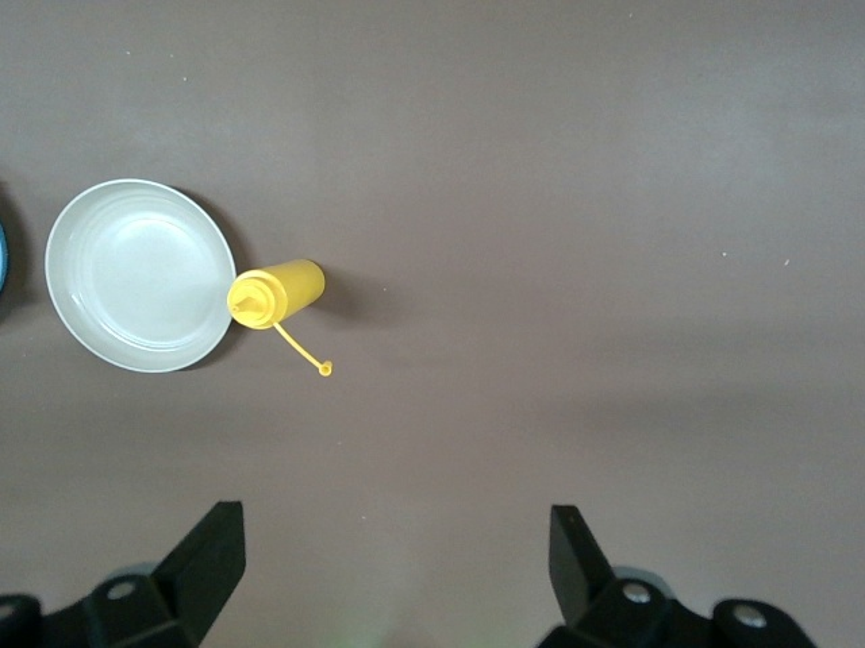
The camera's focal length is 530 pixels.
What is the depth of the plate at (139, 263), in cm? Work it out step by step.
Physical size ≈ 19.8 cm
Edge pixels: (130, 369), (148, 181)
Size in pixels = sqrt((148 - 130)^2 + (369 - 181)^2) = 189 px
Depth = focal length * physical size / size in pixels = 530 * 19.8 / 189 = 55.5 cm
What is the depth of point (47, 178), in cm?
53.5
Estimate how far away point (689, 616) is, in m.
0.105
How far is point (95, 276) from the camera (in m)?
0.548
